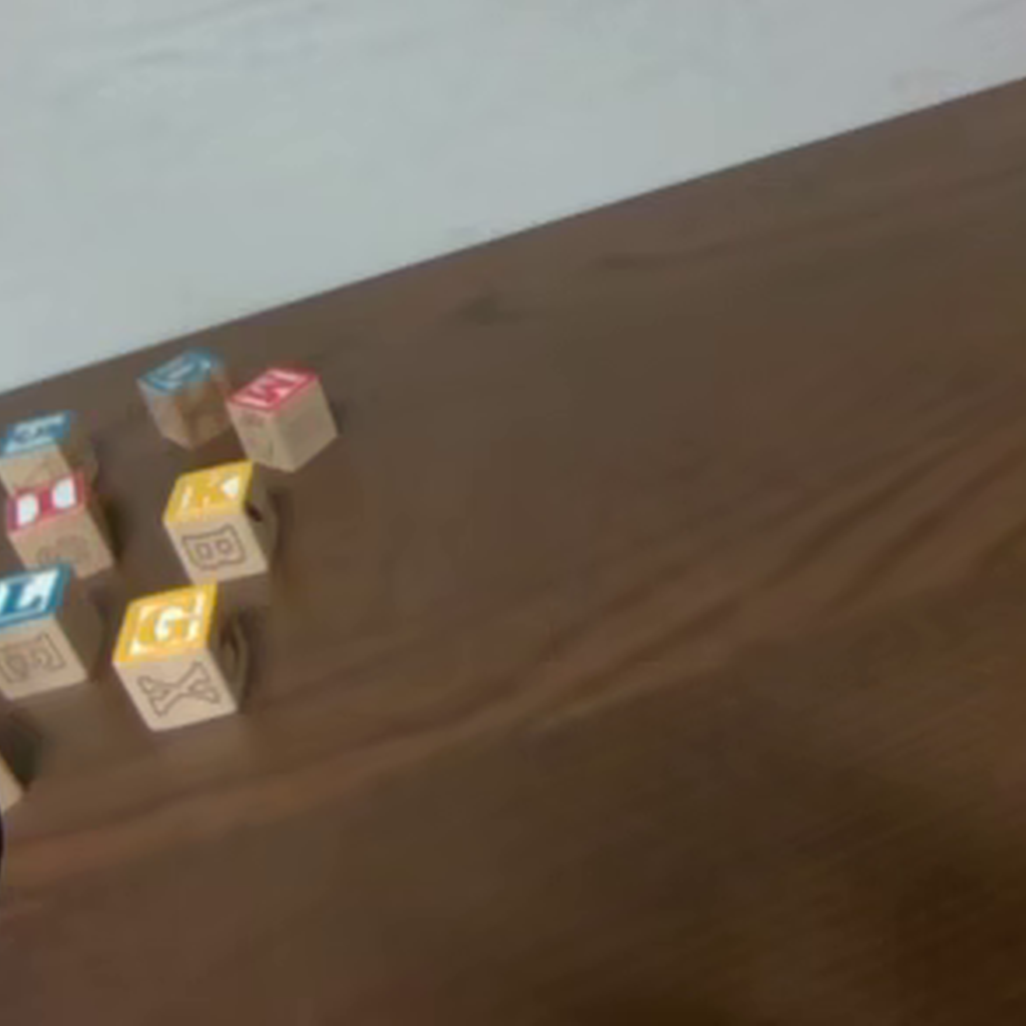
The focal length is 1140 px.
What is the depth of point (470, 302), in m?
0.584
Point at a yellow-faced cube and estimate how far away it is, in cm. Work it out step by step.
Pixel: (183, 656)
Edge pixels: (164, 592), (195, 717)
Span in the image = sqrt((195 - 164)**2 + (717 - 592)**2) = 129 px
Actual span ~ 4.1 cm
Depth = focal length * actual span / span in the image = 1140 * 4.1 / 129 = 36.2 cm
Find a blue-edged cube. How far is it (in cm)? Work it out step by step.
Pixel: (36, 625)
Edge pixels: (21, 577), (49, 689)
Span in the image = sqrt((49 - 21)**2 + (689 - 577)**2) = 115 px
Actual span ~ 3.9 cm
Depth = focal length * actual span / span in the image = 1140 * 3.9 / 115 = 38.7 cm
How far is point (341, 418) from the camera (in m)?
0.511
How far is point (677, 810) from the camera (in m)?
0.295
